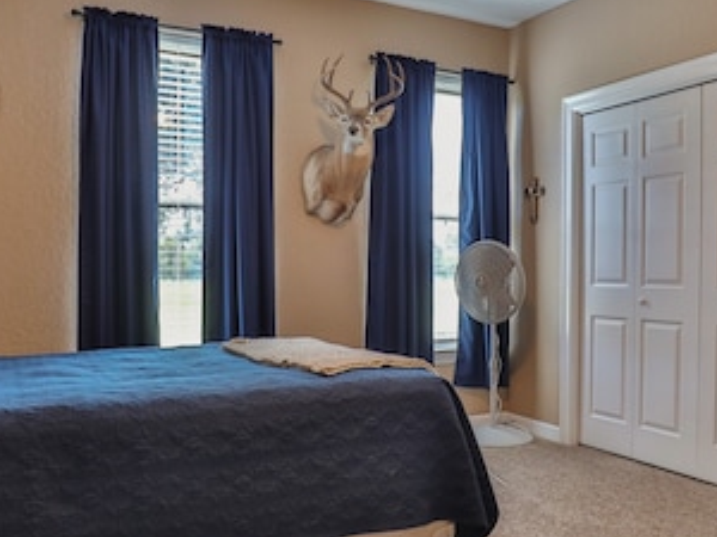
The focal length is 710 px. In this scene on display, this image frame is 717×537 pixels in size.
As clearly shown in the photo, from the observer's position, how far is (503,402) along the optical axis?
483 cm

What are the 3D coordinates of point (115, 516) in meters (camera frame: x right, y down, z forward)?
(-0.65, 0.68, 1.98)

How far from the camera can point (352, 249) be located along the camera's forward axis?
172 inches

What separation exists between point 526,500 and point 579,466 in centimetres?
69

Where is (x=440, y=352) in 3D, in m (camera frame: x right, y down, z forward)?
(0.58, 0.57, 4.75)

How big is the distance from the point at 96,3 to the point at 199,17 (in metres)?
0.52

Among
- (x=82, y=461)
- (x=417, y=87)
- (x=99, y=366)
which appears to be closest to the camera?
(x=82, y=461)

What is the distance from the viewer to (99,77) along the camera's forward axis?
12.3 feet

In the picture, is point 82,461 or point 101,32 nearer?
point 82,461

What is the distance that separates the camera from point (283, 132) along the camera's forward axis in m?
4.21

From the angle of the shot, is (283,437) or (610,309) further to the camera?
(610,309)

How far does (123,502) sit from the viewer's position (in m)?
1.99

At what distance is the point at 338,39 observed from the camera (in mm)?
4341

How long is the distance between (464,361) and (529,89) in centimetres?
189

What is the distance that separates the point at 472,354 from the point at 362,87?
73.7 inches

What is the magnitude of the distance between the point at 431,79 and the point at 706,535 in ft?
9.97

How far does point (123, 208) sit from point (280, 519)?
2155 millimetres

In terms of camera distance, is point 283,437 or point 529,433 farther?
point 529,433

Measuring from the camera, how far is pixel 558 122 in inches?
176

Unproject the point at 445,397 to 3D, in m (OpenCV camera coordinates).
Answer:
(0.31, 0.45, 2.42)

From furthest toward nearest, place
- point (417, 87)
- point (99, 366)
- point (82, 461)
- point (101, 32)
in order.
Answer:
point (417, 87) → point (101, 32) → point (99, 366) → point (82, 461)

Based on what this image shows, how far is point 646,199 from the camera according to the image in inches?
153
